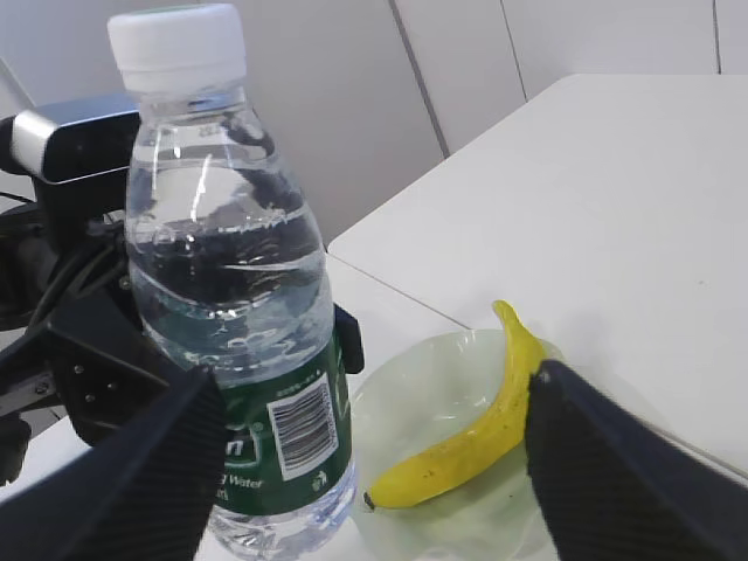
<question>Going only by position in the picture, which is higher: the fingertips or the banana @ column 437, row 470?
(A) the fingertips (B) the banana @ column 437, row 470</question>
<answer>A</answer>
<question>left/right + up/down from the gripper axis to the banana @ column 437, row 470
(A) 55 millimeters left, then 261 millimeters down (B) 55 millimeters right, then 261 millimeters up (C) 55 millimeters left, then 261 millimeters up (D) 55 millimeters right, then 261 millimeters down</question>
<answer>D</answer>
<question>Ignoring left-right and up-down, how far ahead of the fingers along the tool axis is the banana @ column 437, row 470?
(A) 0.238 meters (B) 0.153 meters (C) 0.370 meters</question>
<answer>A</answer>
